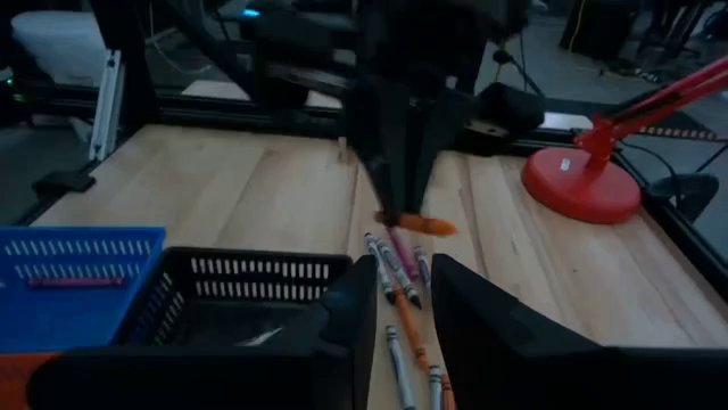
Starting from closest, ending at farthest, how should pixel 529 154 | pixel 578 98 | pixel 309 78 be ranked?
pixel 309 78 < pixel 529 154 < pixel 578 98

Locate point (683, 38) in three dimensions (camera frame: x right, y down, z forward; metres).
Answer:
(3.095, -1.652, 3.603)

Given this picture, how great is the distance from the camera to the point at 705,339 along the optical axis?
33.5 cm

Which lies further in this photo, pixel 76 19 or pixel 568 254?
pixel 76 19

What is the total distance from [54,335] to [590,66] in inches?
175.94

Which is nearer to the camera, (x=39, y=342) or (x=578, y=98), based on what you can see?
(x=39, y=342)

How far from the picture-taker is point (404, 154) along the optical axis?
211 millimetres

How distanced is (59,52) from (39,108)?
1.453 metres

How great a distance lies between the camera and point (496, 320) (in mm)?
67

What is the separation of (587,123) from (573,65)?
361.6 centimetres

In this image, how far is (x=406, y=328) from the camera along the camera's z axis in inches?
12.51

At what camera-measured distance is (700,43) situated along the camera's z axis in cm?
364.8

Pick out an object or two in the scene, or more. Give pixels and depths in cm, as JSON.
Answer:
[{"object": "red lamp", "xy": [582, 180], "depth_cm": 48.3}]

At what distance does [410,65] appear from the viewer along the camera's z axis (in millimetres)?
223

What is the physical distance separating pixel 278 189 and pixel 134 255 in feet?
0.587

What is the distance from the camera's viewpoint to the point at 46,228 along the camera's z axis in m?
0.306

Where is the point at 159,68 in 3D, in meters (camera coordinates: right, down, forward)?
(-1.469, -0.971, 2.593)

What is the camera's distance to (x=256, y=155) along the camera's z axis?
518 mm
